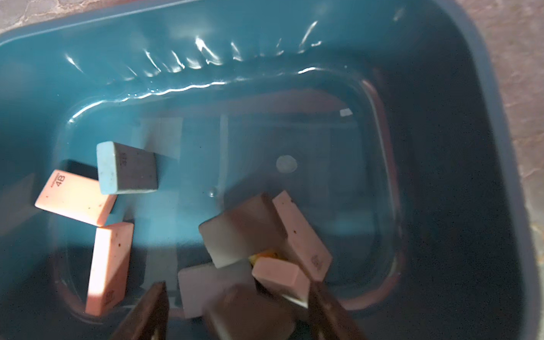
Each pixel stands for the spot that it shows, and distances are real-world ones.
> How far would I have to move to get from the spot at (238, 69) to the spot at (85, 181) in a straight line? Tell me briefly.
Around 12.0 cm.
> Work out how far the spot at (154, 101) is from the camera's viewpoint. Tell me briefly.
16.5 cm or so.
> Measure how much further back the spot at (85, 181) is relative to the spot at (361, 31). Tell me briefly.
2.0 cm.
> How far is the spot at (472, 146) from where the picture was taken? Tell me briefly.
Estimated at 11.3 cm.
> Please identify which of the spot at (424, 131) and the spot at (238, 69) is nearest the camera. Tell me briefly.
The spot at (424, 131) is the nearer one.
